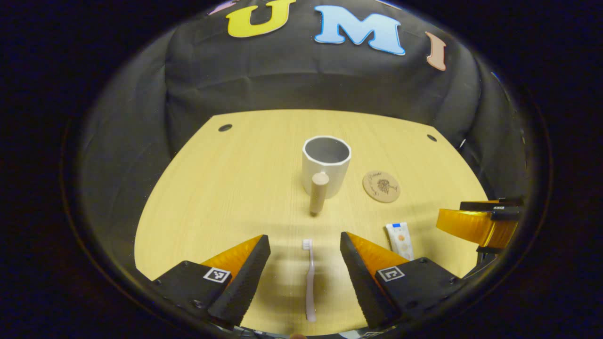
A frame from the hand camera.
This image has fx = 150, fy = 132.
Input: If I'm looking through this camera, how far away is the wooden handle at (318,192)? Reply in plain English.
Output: The z-distance from the camera to the wooden handle at (318,192) is 23.2 cm.
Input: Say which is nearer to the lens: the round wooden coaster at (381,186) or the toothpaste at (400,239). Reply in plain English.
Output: For the round wooden coaster at (381,186) versus the toothpaste at (400,239), closer to the camera is the toothpaste.
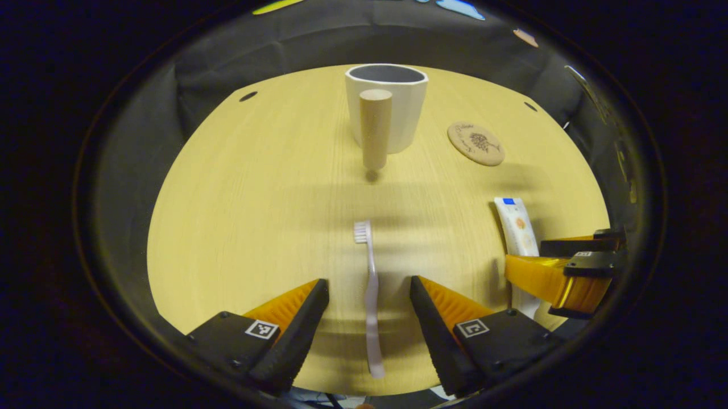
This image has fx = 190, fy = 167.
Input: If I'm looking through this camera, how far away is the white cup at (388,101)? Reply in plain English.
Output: The z-distance from the camera to the white cup at (388,101) is 12.7 cm.
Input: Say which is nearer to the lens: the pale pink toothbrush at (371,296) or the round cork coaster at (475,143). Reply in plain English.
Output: For the pale pink toothbrush at (371,296) versus the round cork coaster at (475,143), closer to the camera is the pale pink toothbrush.
